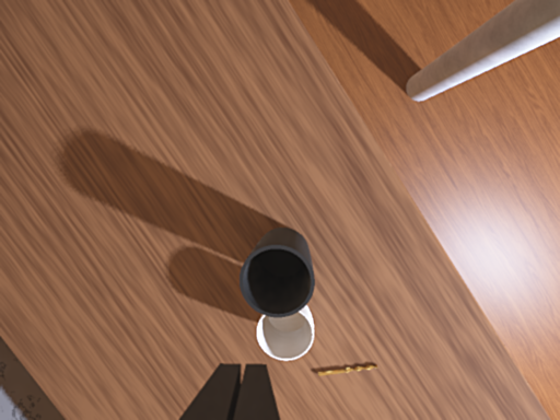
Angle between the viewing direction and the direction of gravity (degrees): 9
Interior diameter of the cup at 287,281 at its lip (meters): 0.06
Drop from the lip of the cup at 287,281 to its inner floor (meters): 0.09
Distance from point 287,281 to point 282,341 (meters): 0.07
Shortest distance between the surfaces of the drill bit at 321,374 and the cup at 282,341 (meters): 0.06
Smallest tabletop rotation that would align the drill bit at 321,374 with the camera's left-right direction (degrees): 11
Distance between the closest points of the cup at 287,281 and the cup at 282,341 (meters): 0.01
